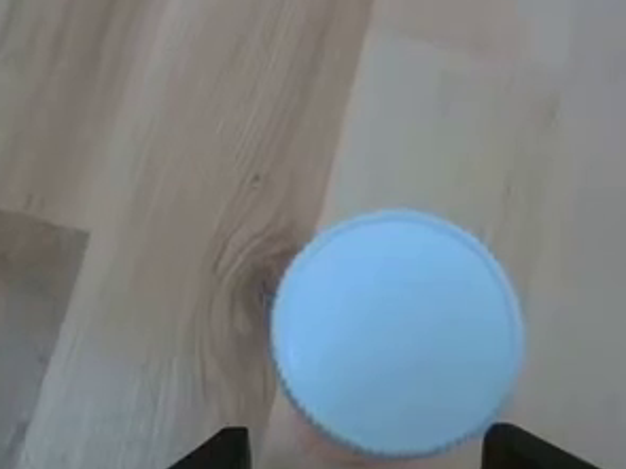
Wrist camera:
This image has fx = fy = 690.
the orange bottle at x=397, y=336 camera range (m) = 0.07
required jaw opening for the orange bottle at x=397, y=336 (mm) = 26
